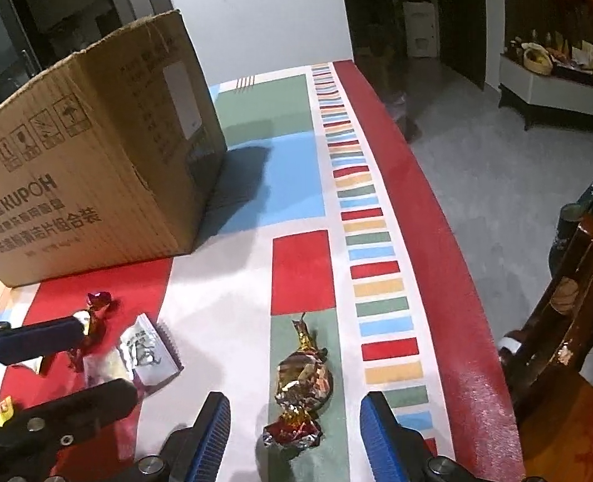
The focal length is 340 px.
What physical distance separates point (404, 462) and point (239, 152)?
0.982 feet

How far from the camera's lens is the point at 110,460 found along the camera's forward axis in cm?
13.0

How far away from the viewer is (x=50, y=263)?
231mm

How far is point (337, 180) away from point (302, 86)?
249mm

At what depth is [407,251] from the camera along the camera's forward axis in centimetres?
19.1

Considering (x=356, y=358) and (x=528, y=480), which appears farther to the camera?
(x=356, y=358)

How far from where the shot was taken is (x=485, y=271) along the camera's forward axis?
1.026 m

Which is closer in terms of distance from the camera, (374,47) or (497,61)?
(374,47)

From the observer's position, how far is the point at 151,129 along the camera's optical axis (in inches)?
7.25

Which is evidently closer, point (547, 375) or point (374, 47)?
point (547, 375)

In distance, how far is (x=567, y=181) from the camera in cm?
129.6

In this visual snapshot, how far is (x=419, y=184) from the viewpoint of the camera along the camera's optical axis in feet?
0.749

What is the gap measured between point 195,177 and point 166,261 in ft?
0.210

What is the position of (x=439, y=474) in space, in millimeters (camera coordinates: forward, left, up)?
(62, -35, -53)

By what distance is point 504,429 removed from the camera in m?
0.108

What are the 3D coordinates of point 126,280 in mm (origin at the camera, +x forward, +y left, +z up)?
(224, 122, -24)

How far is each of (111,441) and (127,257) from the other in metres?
0.129

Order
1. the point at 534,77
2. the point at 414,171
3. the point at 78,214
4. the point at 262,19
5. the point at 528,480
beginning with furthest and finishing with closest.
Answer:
1. the point at 534,77
2. the point at 262,19
3. the point at 414,171
4. the point at 78,214
5. the point at 528,480

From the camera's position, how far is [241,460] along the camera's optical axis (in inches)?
4.89

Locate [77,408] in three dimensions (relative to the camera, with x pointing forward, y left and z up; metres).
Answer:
(0.097, 0.082, -0.058)

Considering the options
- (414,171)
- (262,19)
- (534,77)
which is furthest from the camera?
(534,77)

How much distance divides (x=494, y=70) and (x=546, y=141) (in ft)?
2.232

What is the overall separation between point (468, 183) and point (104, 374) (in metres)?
1.523
